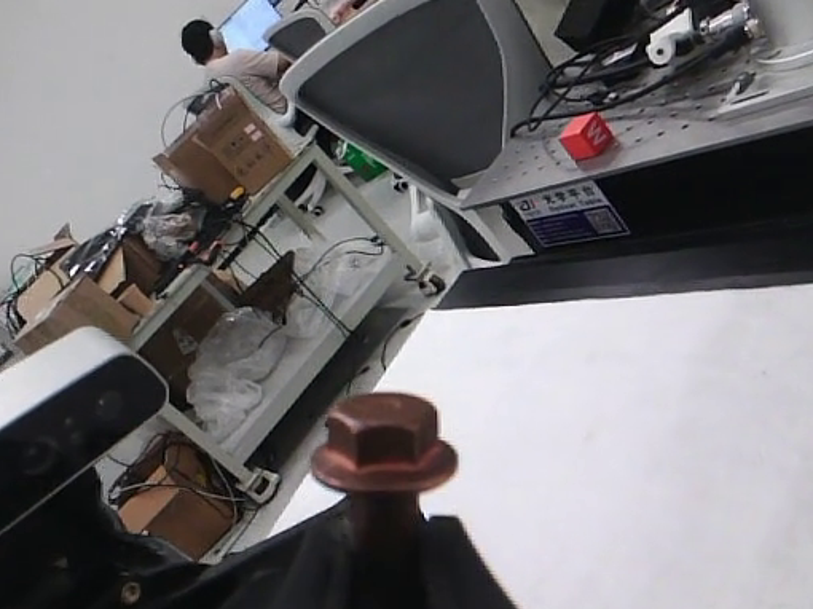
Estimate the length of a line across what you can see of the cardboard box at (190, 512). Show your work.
Physical size ~ 33.1 cm
Edges: (147, 478), (221, 537)
Size in pixels = sqrt((221 - 147)**2 + (537 - 478)**2) = 95 px
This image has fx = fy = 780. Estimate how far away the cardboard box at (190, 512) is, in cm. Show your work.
Distance = focal length * physical size / size in pixels = 780 * 33.1 / 95 = 271.8 cm
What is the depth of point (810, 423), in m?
0.445
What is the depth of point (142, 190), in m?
3.722
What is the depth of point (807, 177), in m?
0.587
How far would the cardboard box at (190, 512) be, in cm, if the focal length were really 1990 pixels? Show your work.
Distance = focal length * physical size / size in pixels = 1990 * 33.1 / 95 = 693.4 cm
